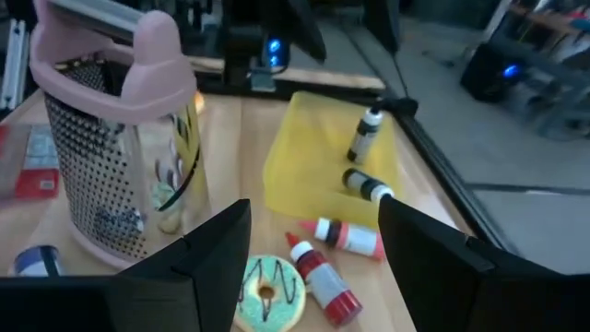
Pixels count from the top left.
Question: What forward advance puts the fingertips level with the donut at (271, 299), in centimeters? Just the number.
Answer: 13.7

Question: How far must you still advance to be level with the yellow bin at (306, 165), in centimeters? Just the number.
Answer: 38.3

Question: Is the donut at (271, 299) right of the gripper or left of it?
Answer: left

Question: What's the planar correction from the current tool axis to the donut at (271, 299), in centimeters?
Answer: 3.2 left / 17.7 down

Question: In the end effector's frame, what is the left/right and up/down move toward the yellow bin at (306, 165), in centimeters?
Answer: 1.1 right / 12.8 down

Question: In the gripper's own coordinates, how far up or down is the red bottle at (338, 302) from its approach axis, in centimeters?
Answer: 18.2 down

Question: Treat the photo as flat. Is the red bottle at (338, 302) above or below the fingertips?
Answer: below

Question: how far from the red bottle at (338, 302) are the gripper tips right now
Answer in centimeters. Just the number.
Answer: 23.1

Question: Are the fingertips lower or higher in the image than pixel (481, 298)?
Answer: higher

